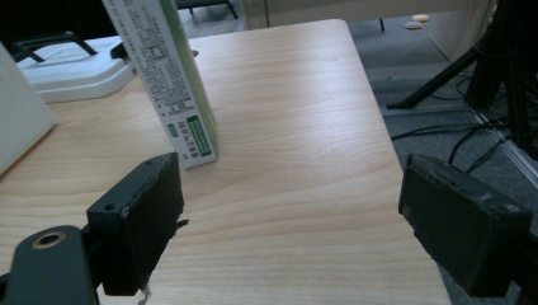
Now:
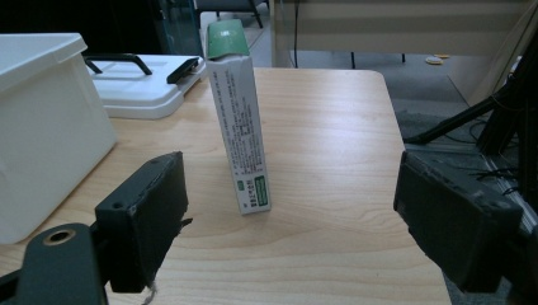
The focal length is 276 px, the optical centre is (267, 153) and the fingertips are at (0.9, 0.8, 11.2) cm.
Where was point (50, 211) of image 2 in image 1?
out of view
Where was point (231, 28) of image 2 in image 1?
out of view
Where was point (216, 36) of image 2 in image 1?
out of view
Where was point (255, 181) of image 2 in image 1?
[188, 122]
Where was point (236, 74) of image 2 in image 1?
out of view
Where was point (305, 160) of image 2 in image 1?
[261, 108]
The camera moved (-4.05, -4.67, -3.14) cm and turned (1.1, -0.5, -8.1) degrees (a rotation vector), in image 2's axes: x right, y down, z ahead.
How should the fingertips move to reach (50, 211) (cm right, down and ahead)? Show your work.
Match in image 1: out of view, so can't triangulate
Estimated depth ≈ 25.4 cm
Right of the camera ≈ -20.2 cm
Down from the camera ≈ 5.4 cm
From the fingertips = (right, down, depth) - fingertips = (-20.2, 5.4, 25.4) - (0.9, 0.8, 11.2) = (-21.1, 4.6, 14.2) cm
Between the fingers? no
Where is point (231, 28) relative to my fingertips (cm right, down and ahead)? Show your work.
Match in image 1: out of view, so can't triangulate
Estimated depth ≈ 18.1 cm
Right of the camera = (x - centre x) · depth / focal length = (231 - 267) · 18.1 / 276 = -2.4 cm
Down from the camera = (y - centre y) · depth / focal length = (28 - 153) · 18.1 / 276 = -8.2 cm
From the fingertips = (right, down, depth) - fingertips = (-2.4, -8.2, 18.1) - (0.9, 0.8, 11.2) = (-3.3, -9.0, 6.9) cm
Between the fingers? no
